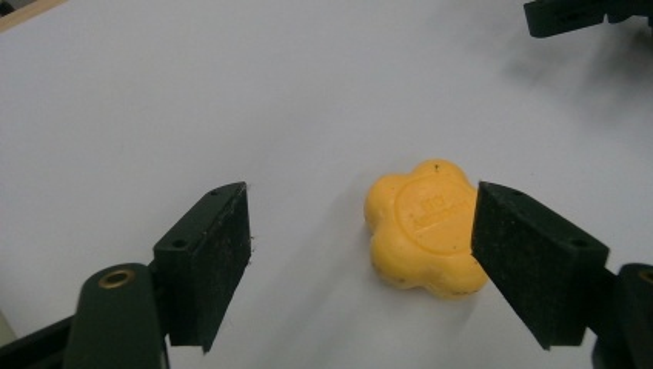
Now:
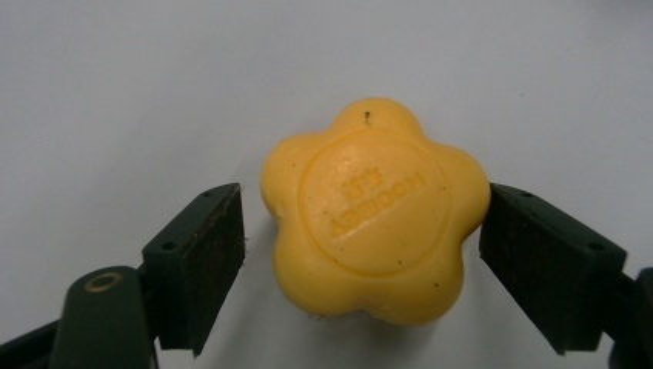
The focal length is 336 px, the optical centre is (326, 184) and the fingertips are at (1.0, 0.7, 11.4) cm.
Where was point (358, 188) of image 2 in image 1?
[430, 205]
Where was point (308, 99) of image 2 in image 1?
[388, 160]
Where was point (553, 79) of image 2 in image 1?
[554, 166]
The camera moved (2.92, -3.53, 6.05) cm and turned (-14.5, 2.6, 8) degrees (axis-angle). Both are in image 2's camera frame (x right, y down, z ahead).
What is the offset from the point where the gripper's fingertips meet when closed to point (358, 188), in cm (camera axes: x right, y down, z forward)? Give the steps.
Match in image 1: (430, 205)
Lens distortion: small
Corrected for the turn = (430, 205) rotated by (14.5, -2.6, -8) degrees = (411, 106)
Disparity in y = 106 - 188 = -82 px
Pixels from centre = 106 - 184 = -78 px
Depth = (focal length * move down - pixels from centre * move ahead) / disparity = (336 * (-3.53) - (-78) * 6.05) / (-82) = (-1186.08 - (-471.9)) / (-82) = -714.18 / (-82) = 8.7 cm
Right of the camera = (x - centre x) * depth / focal length = (358 - 326) * 8.7 / 336 = 0.8 cm
Down from the camera = (y - centre y) * depth / focal length = (188 - 184) * 8.7 / 336 = 0.1 cm
From the fingertips = (right, down, depth) - fingertips = (0.8, 0.1, 8.7) - (1.0, 0.7, 11.4) = (-0.2, -0.6, -2.7) cm
If I closed now, would that point be between the fingertips? maybe
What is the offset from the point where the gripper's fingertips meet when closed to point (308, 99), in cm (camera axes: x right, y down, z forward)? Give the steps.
Match in image 1: (388, 160)
Lens distortion: small
Corrected for the turn = (388, 160) rotated by (14.5, -2.6, -8) degrees = (365, 64)
Disparity in x = 365 - 308 = 57 px
Pixels from centre = 365 - 326 = 39 px
Depth = (focal length * move right - pixels from centre * move ahead) / disparity = (336 * 2.92 - 39 * 6.05) / 57 = (981.12 - 235.95) / 57 = 745.17 / 57 = 13.1 cm
Right of the camera = (x - centre x) * depth / focal length = (308 - 326) * 13.1 / 336 = -0.7 cm
Down from the camera = (y - centre y) * depth / focal length = (99 - 184) * 13.1 / 336 = -3.3 cm
From the fingertips = (right, down, depth) - fingertips = (-0.7, -3.3, 13.1) - (1.0, 0.7, 11.4) = (-1.7, -4.0, 1.7) cm
If I closed now, would that point be between the fingertips? no
